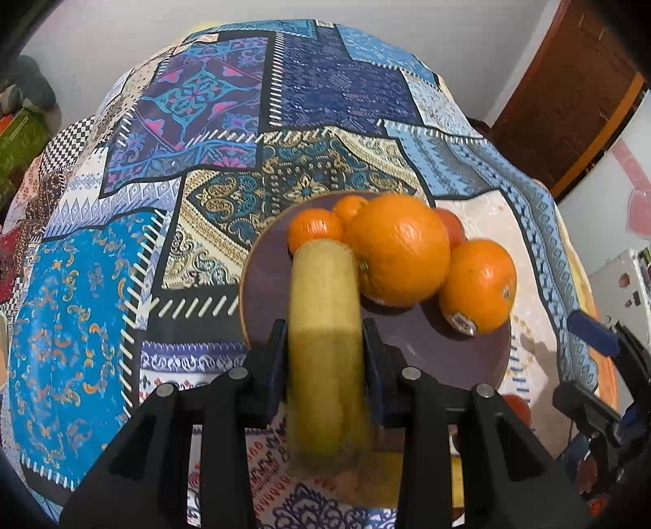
1. Find the distance between the spot at pixel column 525, row 302 and the camera. Measure in m. Format: JSON
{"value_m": 0.18}
2. Give me the range from the camera to the spot at pixel column 278, row 299. Measure in m. Format: JSON
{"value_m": 0.14}
3. Tell me how far into the scene the spot at pixel column 374, row 329 sits, measured from the camera. Measure in m. Format: JSON
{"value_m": 0.10}
4. From where this photo was taken, how far away is the spot at pixel column 256, row 204 (m)? Format: JSON
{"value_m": 0.20}
5. How far off is the spot at pixel column 371, row 374 from whoever took this picture (m)? Format: JSON
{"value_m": 0.08}
6. Distance of the spot at pixel column 274, row 101 from the lens (m)? Format: JSON
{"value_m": 0.25}
7. I need to know: is the spot at pixel column 361, row 81 over 0.6 meters from the camera? Format: JSON
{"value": false}
8. Estimate the true distance between the spot at pixel column 274, row 101 and the spot at pixel column 374, row 329. Measure in m. Format: JSON
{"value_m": 0.27}
